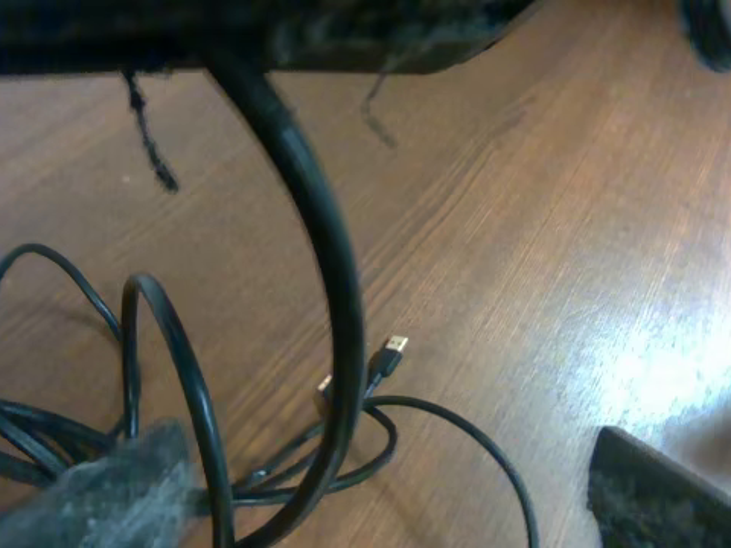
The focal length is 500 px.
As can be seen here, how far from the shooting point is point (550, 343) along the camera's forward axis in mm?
356

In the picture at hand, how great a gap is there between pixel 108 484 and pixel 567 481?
30.1 centimetres

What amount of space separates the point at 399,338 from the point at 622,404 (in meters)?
0.163

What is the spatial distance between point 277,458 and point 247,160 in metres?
0.249

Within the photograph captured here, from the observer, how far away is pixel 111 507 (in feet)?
0.234

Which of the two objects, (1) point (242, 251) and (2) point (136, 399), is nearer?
(2) point (136, 399)

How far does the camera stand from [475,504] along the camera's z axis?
11.46 inches

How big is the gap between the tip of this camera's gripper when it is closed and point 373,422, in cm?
22.7

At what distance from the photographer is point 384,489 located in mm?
293

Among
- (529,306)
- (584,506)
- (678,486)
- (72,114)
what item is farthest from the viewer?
(72,114)

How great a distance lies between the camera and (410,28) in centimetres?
7.0

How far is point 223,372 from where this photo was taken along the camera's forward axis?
324mm

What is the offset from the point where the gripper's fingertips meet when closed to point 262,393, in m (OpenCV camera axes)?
(-0.070, 0.042, 0.224)

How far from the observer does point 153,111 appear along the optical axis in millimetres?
451

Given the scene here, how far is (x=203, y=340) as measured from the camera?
1.098ft

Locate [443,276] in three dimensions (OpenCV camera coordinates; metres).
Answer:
(0.061, 0.002, 0.380)

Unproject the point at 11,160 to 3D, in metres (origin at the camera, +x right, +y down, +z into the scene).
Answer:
(-0.278, -0.089, 0.406)

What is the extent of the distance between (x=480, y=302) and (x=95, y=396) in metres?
0.263

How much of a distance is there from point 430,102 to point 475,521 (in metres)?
0.380

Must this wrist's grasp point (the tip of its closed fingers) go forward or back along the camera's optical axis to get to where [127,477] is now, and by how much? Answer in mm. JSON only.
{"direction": "back", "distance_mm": 20}

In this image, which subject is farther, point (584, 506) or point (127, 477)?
point (584, 506)

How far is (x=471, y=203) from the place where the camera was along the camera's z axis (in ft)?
1.391

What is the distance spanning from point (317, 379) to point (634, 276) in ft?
0.897

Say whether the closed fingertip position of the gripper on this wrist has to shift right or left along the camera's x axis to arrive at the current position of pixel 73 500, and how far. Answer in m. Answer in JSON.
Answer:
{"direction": "left", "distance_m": 0.044}

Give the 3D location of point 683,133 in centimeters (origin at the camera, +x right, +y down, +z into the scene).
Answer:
(34.4, -15.3, 51.0)

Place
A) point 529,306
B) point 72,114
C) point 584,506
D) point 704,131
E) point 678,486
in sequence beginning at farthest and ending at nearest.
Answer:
point 704,131
point 72,114
point 529,306
point 584,506
point 678,486

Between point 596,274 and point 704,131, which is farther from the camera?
point 704,131
